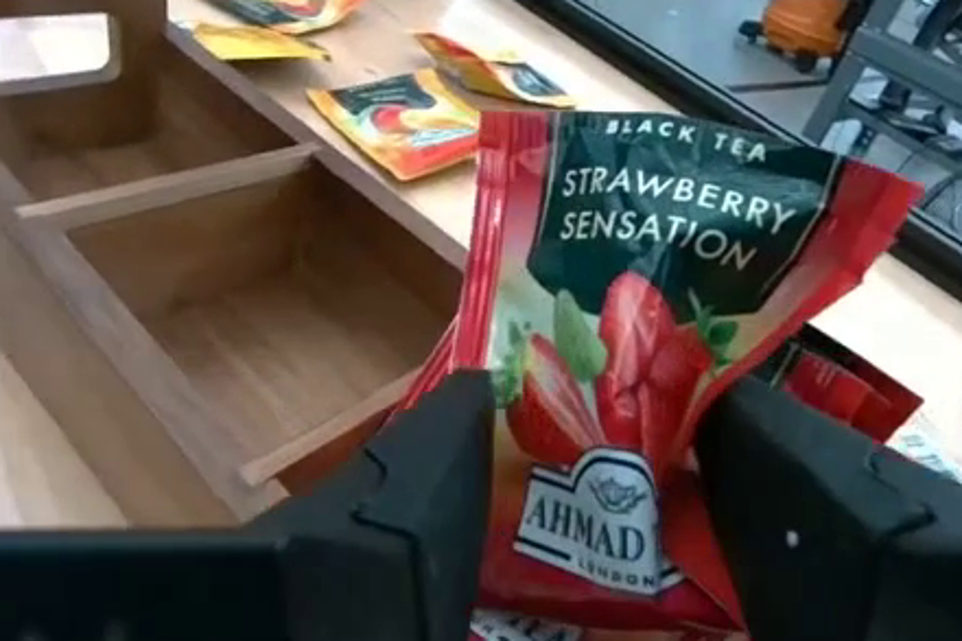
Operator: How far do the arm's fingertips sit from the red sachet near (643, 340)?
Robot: roughly 2.2 cm
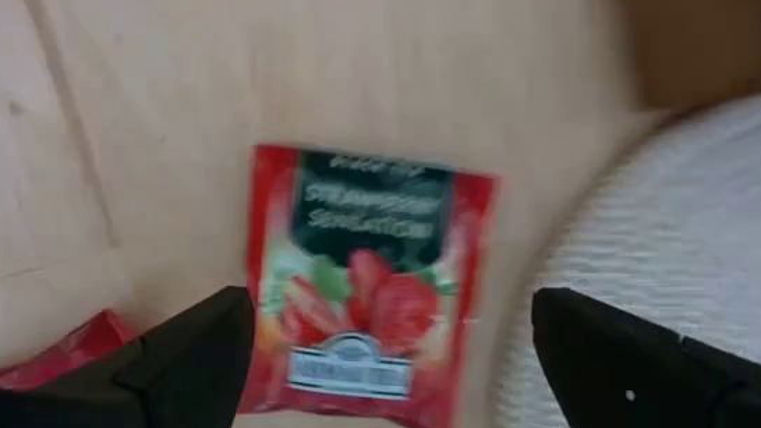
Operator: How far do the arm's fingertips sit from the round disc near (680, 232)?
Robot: roughly 8.7 cm
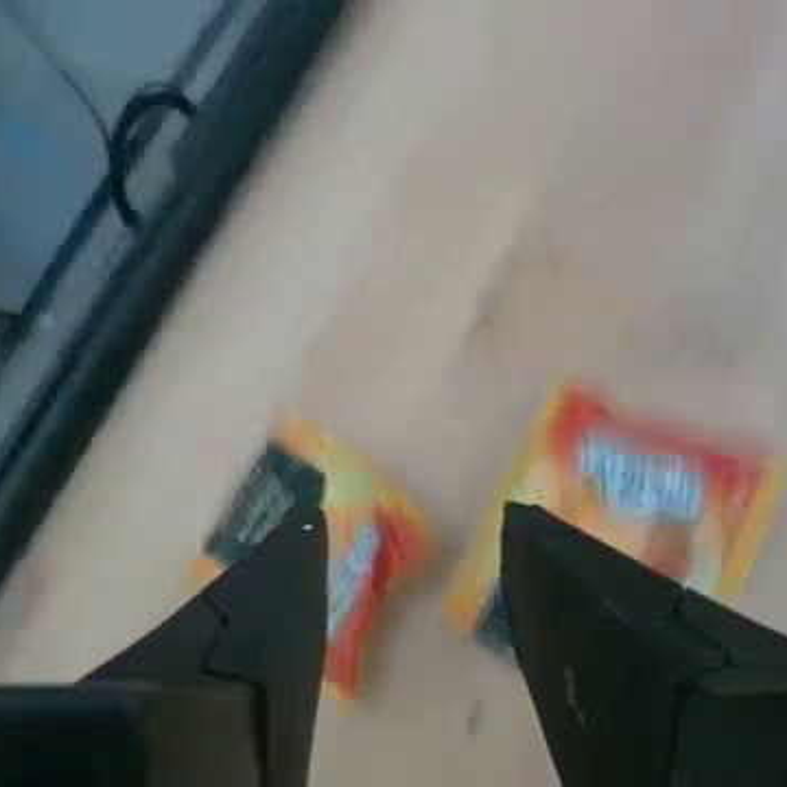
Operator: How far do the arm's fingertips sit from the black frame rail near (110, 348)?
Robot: roughly 18.4 cm
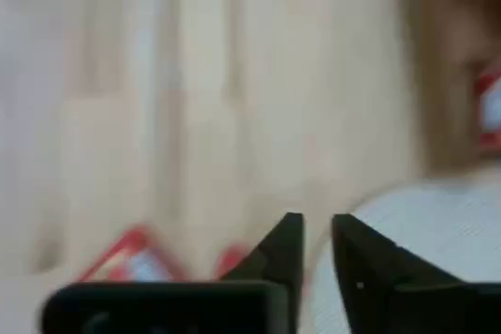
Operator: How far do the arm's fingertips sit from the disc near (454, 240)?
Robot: roughly 17.6 cm
